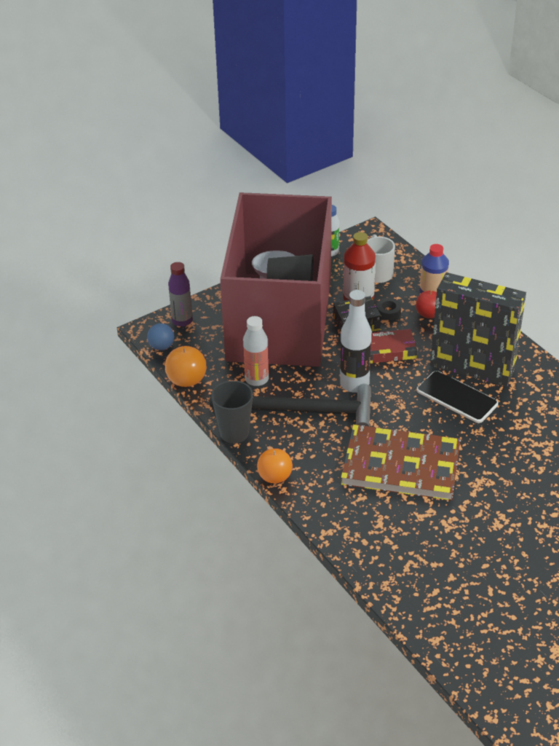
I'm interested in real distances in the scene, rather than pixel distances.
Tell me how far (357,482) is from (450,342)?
1.253 feet

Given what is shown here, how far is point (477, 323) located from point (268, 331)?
1.385 feet

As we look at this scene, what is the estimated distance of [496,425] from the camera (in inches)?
96.82

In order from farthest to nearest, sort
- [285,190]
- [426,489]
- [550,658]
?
1. [285,190]
2. [426,489]
3. [550,658]

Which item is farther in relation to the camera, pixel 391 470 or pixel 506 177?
pixel 506 177

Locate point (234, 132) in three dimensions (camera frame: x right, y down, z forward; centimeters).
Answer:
(-15.8, -84.7, 439.5)

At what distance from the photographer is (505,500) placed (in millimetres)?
2314

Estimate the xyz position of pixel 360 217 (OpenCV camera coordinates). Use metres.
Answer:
(0.266, -0.509, 4.072)

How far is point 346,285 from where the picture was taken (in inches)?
106.73

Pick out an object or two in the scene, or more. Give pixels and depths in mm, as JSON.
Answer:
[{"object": "bottle", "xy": [433, 268], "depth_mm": 2692}, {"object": "ball", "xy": [160, 336], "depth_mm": 2601}]

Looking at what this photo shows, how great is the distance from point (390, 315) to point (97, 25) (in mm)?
2896

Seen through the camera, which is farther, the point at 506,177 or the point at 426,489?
the point at 506,177

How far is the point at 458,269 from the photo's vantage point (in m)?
3.862

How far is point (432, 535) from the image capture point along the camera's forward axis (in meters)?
2.255

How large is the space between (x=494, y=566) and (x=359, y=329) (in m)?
0.534

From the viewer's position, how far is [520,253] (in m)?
3.913

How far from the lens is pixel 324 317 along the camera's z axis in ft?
8.652

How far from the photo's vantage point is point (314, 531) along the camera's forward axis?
2.268 meters
